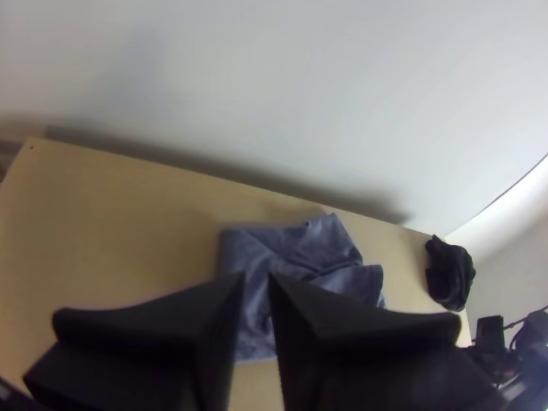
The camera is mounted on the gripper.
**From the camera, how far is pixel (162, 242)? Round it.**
36 cm.

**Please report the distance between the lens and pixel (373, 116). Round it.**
53 cm.

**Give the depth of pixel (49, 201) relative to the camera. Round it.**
30 cm.

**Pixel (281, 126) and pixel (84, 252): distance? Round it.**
44 cm.

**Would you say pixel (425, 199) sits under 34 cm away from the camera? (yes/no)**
No.

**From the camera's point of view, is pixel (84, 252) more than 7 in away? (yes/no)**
Yes.

